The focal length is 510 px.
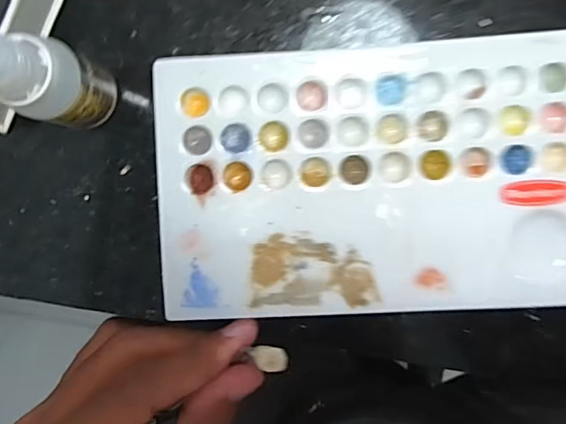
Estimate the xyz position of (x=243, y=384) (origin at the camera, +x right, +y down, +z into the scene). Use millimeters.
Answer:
(-14, 62, 187)

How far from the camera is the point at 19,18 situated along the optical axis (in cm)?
16.9

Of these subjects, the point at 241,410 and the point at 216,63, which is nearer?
the point at 216,63

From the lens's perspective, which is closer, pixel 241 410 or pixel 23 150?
pixel 23 150

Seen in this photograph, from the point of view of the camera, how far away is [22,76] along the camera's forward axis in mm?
138

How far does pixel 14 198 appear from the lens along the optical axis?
0.20 metres

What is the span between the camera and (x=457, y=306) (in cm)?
18.3

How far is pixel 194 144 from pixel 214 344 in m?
0.07

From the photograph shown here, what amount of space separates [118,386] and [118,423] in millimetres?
14

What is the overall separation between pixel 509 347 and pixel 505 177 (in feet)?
0.84

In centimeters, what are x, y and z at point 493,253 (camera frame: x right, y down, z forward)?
(7.3, 1.4, 18.2)

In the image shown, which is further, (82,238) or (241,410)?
(241,410)

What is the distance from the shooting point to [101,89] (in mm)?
174

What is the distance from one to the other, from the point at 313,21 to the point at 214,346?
0.407 feet

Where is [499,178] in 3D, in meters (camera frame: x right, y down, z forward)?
(0.074, -0.012, 0.178)

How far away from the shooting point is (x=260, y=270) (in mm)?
184

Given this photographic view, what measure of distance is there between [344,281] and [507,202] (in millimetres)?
62

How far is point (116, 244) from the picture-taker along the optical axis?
0.647 ft

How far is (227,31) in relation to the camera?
188 mm

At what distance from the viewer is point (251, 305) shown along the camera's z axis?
0.18 meters

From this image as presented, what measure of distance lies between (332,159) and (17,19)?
11.8 centimetres
